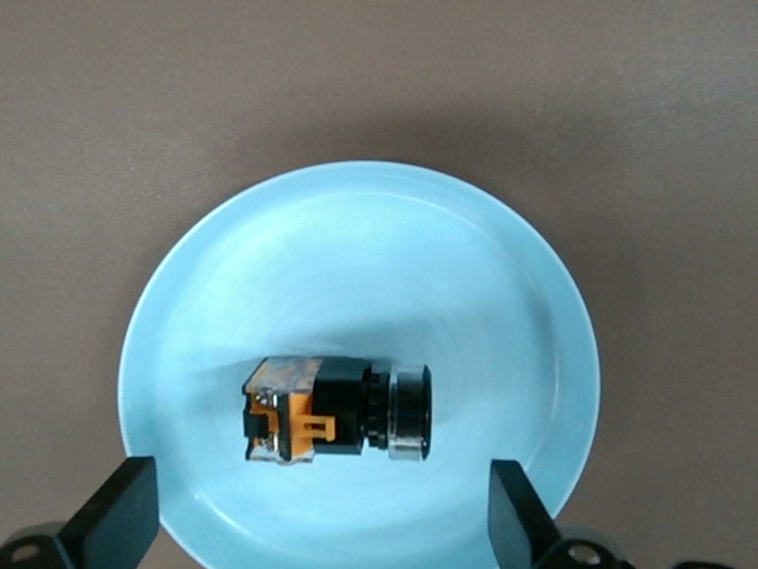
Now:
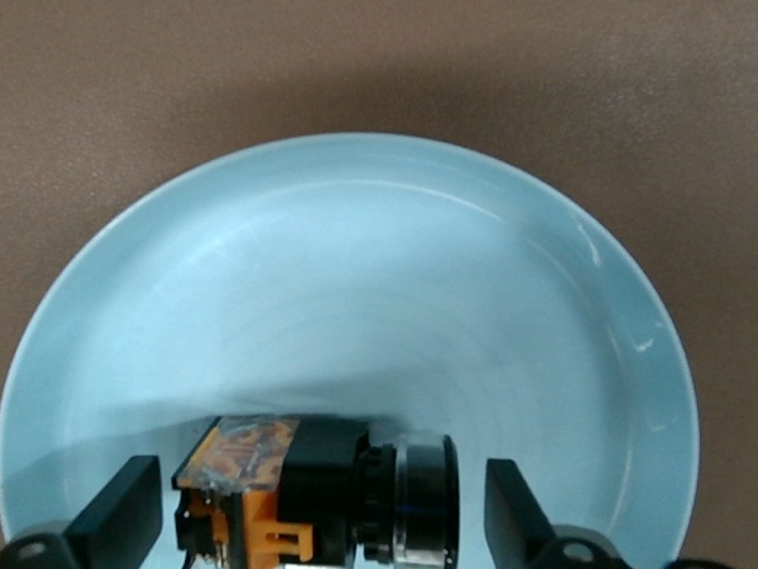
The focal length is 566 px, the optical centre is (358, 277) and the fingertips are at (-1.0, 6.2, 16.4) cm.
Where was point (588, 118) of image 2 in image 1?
[523, 150]
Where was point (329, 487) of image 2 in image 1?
[346, 393]
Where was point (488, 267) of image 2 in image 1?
[456, 253]
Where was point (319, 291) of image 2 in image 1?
[338, 269]
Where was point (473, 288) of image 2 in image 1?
[446, 268]
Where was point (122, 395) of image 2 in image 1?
[199, 341]
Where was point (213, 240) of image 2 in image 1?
[264, 233]
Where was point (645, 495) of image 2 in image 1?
[567, 416]
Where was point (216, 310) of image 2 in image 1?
[265, 282]
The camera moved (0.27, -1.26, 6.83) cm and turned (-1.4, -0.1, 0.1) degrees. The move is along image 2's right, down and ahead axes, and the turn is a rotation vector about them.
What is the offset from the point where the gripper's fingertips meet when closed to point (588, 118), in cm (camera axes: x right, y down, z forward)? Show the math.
Match in image 1: (523, 150)
Lens distortion: small
Corrected for the turn = (523, 150) rotated by (1.4, 0.1, -0.1) degrees = (525, 135)
Shift in x = 525 - 588 = -63 px
Pixels from centre = 525 - 358 = 167 px
Depth = (focal length * move right - pixels from centre * move ahead) / shift = (566 * 0.27 - 167 * 6.83) / (-63) = (152.82 - 1140.61) / (-63) = -987.79 / (-63) = 15.7 cm
Right of the camera = (x - centre x) * depth / focal length = (588 - 358) * 15.7 / 566 = 6.4 cm
Down from the camera = (y - centre y) * depth / focal length = (118 - 277) * 15.7 / 566 = -4.4 cm
From the fingertips = (right, down, depth) - fingertips = (6.4, -4.4, 15.7) - (-1.0, 6.2, 16.4) = (7.4, -10.6, -0.7) cm
Between the fingers? no
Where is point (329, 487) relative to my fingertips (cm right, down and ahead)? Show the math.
Match in image 1: (346, 393)
Lens distortion: small
Corrected for the turn = (346, 393) rotated by (1.4, 0.1, -0.1) degrees = (347, 379)
Shift in y = 379 - 487 = -108 px
Pixels from centre = 379 - 277 = 102 px
Depth = (focal length * move down - pixels from centre * move ahead) / shift = (566 * (-1.26) - 102 * 6.83) / (-108) = (-713.16 - 696.66) / (-108) = -1409.82 / (-108) = 13.1 cm
Right of the camera = (x - centre x) * depth / focal length = (329 - 358) * 13.1 / 566 = -0.7 cm
Down from the camera = (y - centre y) * depth / focal length = (487 - 277) * 13.1 / 566 = 4.9 cm
From the fingertips = (right, down, depth) - fingertips = (-0.7, 4.9, 13.1) - (-1.0, 6.2, 16.4) = (0.3, -1.3, -3.3) cm
Between the fingers? maybe
